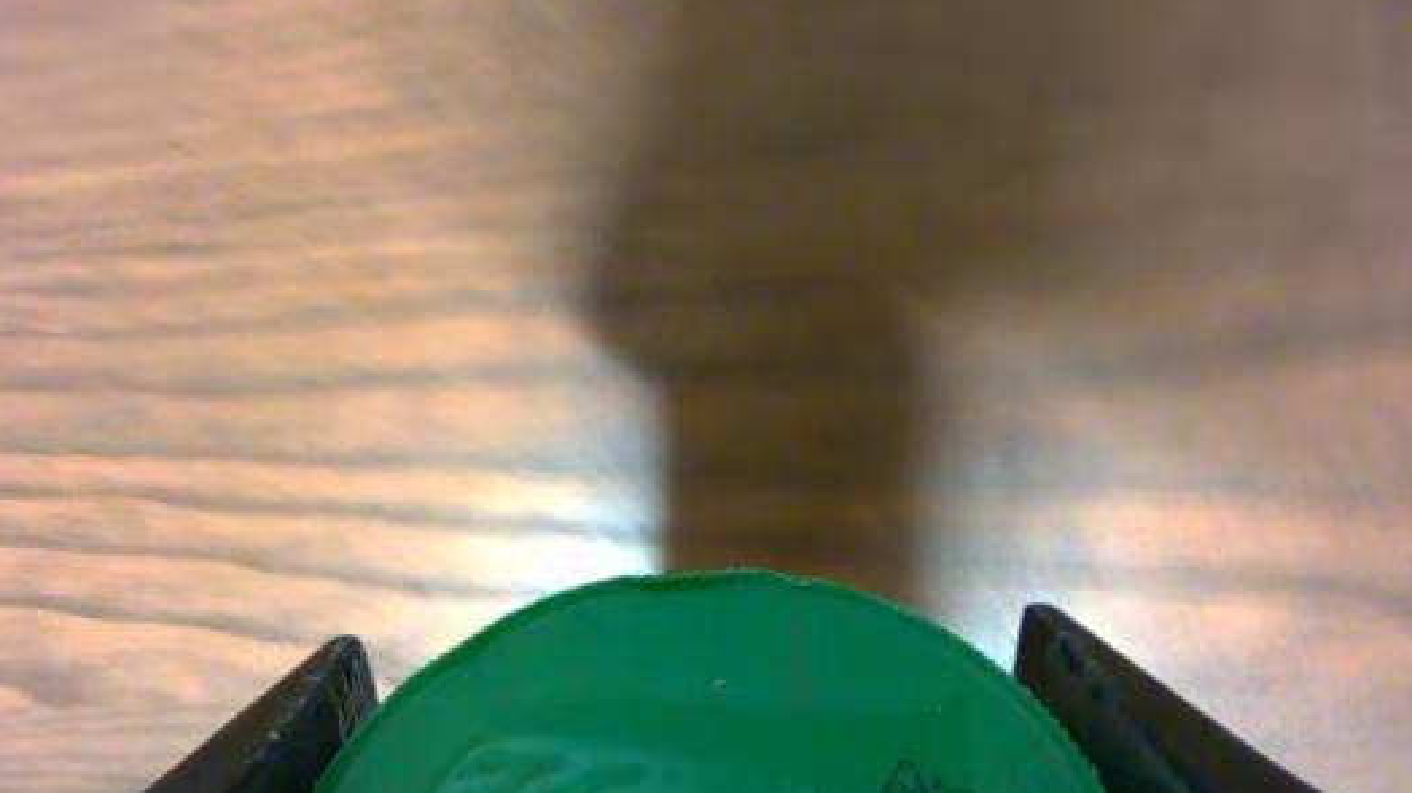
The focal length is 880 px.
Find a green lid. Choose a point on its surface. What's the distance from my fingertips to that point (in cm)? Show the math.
Where the fingertips would meet: pixel (673, 703), depth ≈ 9.5 cm
Green lid: pixel (732, 721), depth ≈ 6.2 cm
Ahead = object depth − fingertip depth = 6.2 − 9.5 = -3.3 cm
Right of the fingertips ≈ 0.4 cm
Down from the fingertips ≈ -1.1 cm
Straight-line distance = √(ahead² + right² + down²) = √((-3.3)² + 0.4² + (-1.1)²) = 3.5 cm
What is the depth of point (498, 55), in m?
0.14
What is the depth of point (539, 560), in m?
0.16
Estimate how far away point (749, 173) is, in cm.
13.9
